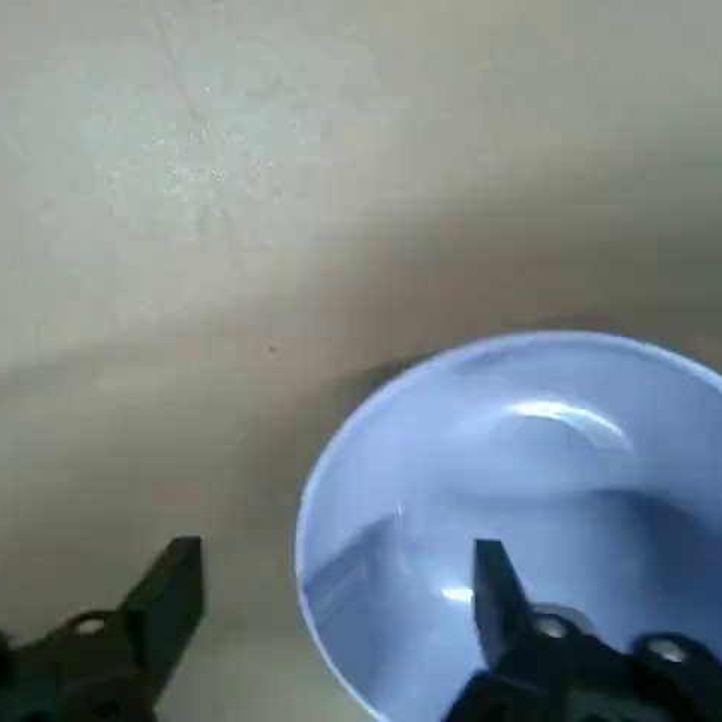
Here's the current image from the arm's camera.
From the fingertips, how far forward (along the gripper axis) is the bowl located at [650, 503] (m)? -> About 0.030 m along the axis.
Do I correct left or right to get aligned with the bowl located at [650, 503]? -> I'm going with right.
